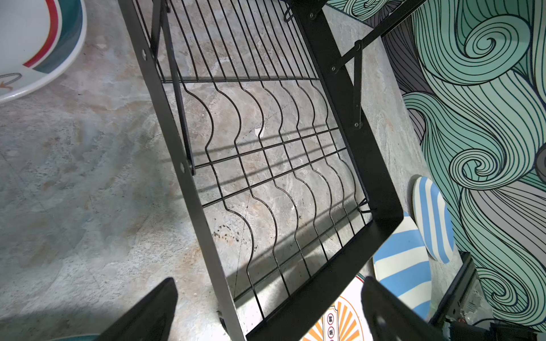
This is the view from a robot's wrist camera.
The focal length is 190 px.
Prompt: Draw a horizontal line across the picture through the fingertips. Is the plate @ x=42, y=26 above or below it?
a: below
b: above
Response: b

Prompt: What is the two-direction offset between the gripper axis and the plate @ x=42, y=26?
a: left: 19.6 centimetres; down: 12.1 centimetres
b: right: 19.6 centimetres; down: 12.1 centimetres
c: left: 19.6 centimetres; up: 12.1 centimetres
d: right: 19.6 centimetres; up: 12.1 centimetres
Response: c

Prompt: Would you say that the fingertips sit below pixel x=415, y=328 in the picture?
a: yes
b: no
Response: b

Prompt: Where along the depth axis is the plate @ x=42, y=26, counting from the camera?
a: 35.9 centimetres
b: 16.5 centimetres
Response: b

